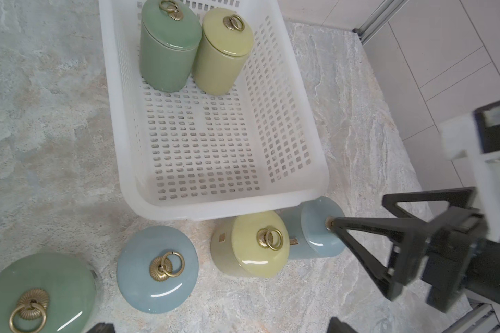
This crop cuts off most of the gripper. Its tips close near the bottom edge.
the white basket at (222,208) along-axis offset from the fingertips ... 15.7 cm
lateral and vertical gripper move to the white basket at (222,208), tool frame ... left: 0.1 cm and down: 3.5 cm
